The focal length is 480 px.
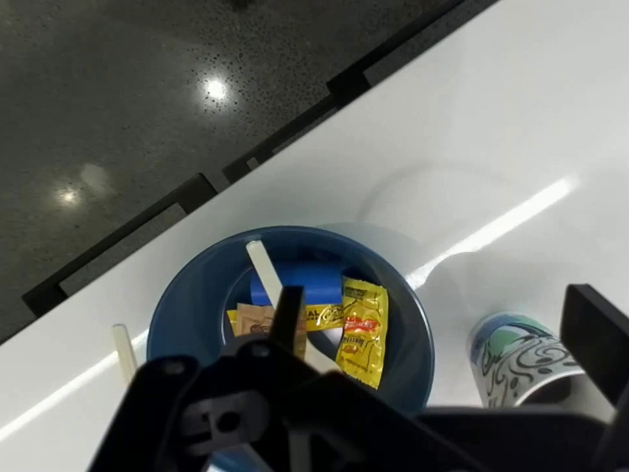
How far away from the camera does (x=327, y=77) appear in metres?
1.133

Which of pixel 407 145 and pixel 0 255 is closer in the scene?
pixel 407 145

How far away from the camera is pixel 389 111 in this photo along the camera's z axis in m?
0.326

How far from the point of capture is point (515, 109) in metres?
0.320

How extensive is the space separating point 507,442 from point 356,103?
0.893 feet

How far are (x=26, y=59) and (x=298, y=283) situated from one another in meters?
1.177

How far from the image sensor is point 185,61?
1.153 meters

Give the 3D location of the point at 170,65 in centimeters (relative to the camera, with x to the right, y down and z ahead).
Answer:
(-33.6, -40.0, 115.9)

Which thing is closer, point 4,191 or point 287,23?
point 287,23

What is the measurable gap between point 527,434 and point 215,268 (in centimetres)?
24.9

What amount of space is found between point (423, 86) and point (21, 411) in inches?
15.30

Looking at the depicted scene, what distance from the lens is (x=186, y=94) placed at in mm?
1172

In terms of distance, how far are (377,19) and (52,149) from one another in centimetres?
85.1

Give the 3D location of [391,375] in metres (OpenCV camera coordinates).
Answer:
(0.054, 0.098, 0.333)

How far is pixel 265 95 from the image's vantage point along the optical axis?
45.47 inches

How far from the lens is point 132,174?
1235 millimetres

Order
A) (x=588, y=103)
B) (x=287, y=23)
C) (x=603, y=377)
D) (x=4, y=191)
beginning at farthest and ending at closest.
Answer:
1. (x=4, y=191)
2. (x=287, y=23)
3. (x=588, y=103)
4. (x=603, y=377)

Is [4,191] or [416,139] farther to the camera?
[4,191]

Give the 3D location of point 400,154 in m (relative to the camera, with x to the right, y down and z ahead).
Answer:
(0.060, -0.057, 0.332)

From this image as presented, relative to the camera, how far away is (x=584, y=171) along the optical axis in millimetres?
326

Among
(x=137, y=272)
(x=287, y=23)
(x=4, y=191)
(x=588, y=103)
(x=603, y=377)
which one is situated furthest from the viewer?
(x=4, y=191)

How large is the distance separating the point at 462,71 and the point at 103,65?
3.550 feet

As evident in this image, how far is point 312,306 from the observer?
0.337 meters
